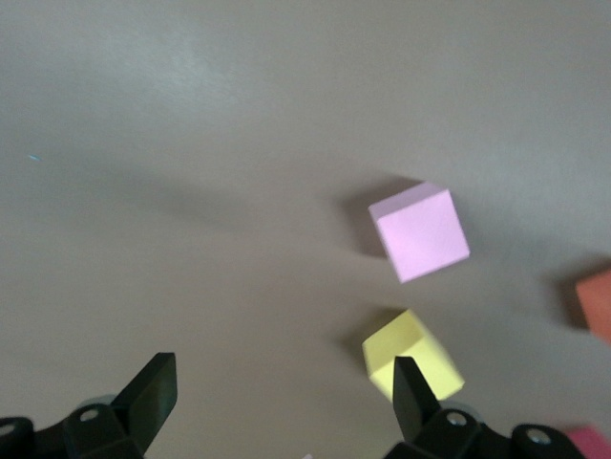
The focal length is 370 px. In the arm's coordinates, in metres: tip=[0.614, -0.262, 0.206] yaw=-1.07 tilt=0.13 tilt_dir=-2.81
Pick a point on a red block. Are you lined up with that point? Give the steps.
Red block: pixel (593, 289)
Going straight down, the gripper lands at: (302, 250)
Gap right in the picture ≈ 0.282 m
Gap up in the picture ≈ -0.038 m
Picture right, in the arm's axes = (cos(yaw), sin(yaw)) = (cos(-1.07), sin(-1.07)) = (0.480, -0.877)
Picture up, in the arm's axes = (-sin(yaw), cos(yaw)) = (0.877, 0.480)
Move = gap right × picture right + gap up × picture up = 0.282 × (0.480, -0.877) + (-0.038) × (0.877, 0.480) = (0.102, -0.266) m
New position = tip + move = (0.614, -0.262) + (0.102, -0.266) = (0.716, -0.528) m
Length of the move = √(0.102² + (-0.266)²) = 0.285 m
Lined up (within 0.02 m)? 0.285 ≥ 0.02, so no
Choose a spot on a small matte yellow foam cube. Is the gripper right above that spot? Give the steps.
Small matte yellow foam cube: pixel (406, 337)
Going straight down, the gripper lands at: (302, 250)
Gap right in the picture ≈ 0.097 m
Gap up in the picture ≈ -0.075 m
Picture right, in the arm's axes = (cos(yaw), sin(yaw)) = (cos(-1.07), sin(-1.07)) = (0.480, -0.877)
Picture up, in the arm's axes = (-sin(yaw), cos(yaw)) = (0.877, 0.480)
Move = gap right × picture right + gap up × picture up = 0.097 × (0.480, -0.877) + (-0.075) × (0.877, 0.480) = (-0.019, -0.121) m
New position = tip + move = (0.614, -0.262) + (-0.019, -0.121) = (0.595, -0.383) m
Length of the move = √((-0.019)² + (-0.121)²) = 0.122 m
Lined up (within 0.02 m)? 0.122 ≥ 0.02, so no
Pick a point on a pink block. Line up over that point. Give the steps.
Pink block: pixel (421, 233)
Going straight down, the gripper lands at: (302, 250)
Gap right in the picture ≈ 0.100 m
Gap up in the picture ≈ 0.030 m
Picture right, in the arm's axes = (cos(yaw), sin(yaw)) = (cos(-1.07), sin(-1.07)) = (0.480, -0.877)
Picture up, in the arm's axes = (-sin(yaw), cos(yaw)) = (0.877, 0.480)
Move = gap right × picture right + gap up × picture up = 0.100 × (0.480, -0.877) + 0.030 × (0.877, 0.480) = (0.074, -0.073) m
New position = tip + move = (0.614, -0.262) + (0.074, -0.073) = (0.688, -0.335) m
Length of the move = √(0.074² + (-0.073)²) = 0.104 m
Lined up to begin with (within 0.02 m)? 0.104 ≥ 0.02, so no
